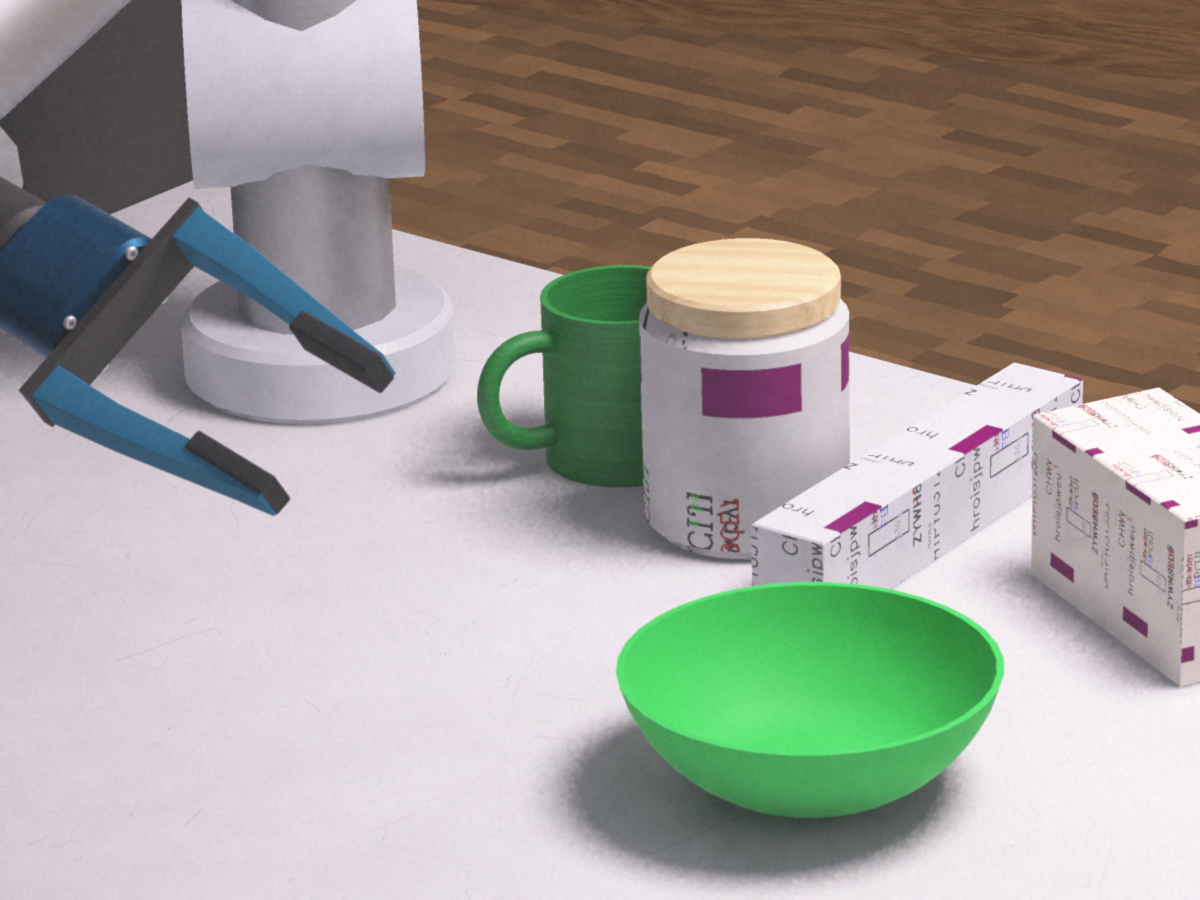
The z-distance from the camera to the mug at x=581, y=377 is 1.94 m.
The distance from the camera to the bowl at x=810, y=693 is 1.74 m.
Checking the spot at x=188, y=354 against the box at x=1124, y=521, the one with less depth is the box at x=1124, y=521.
